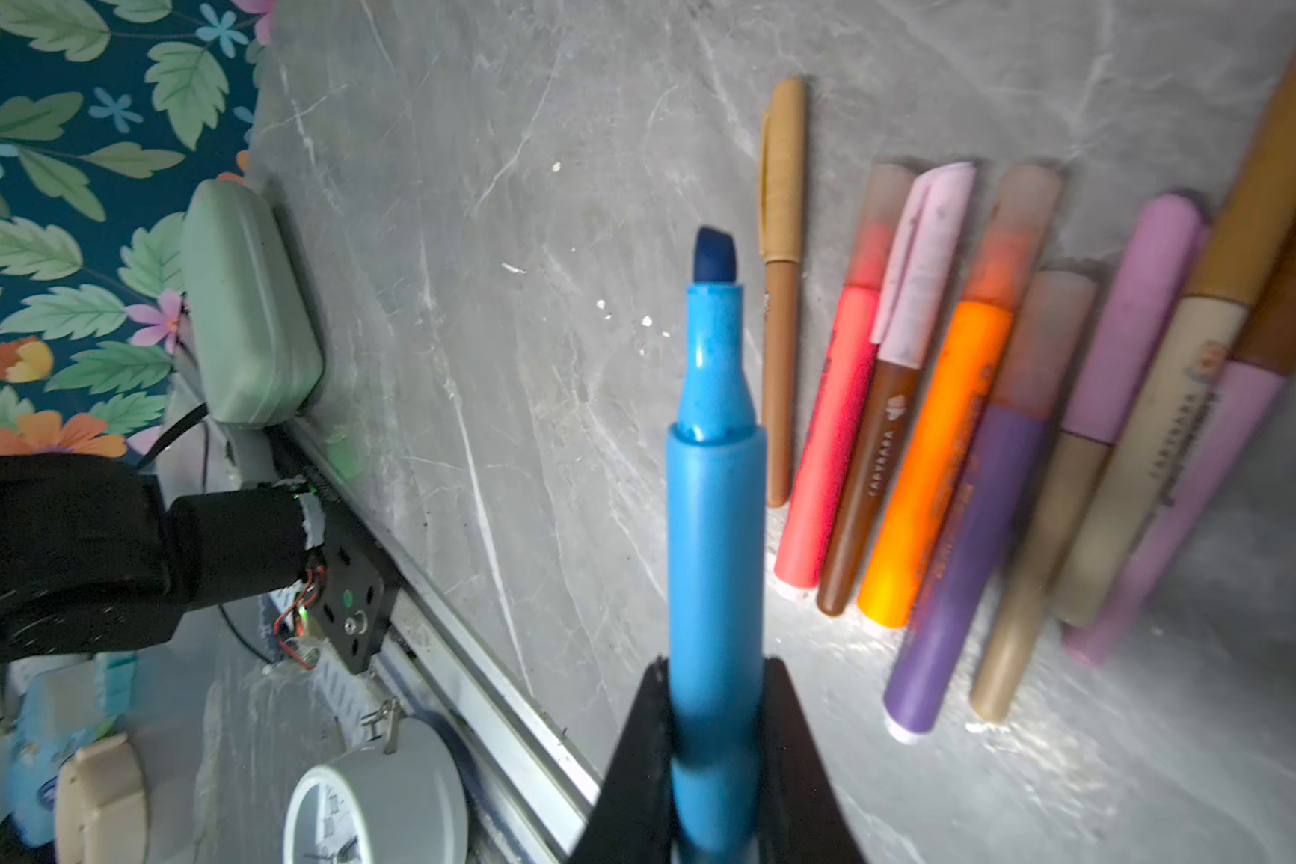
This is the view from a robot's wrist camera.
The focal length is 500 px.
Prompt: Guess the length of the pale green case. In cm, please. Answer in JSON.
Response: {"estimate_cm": 17.2}

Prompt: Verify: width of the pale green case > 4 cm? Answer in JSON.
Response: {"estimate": true}

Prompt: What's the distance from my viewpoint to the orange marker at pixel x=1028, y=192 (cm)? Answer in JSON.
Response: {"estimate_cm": 13.8}

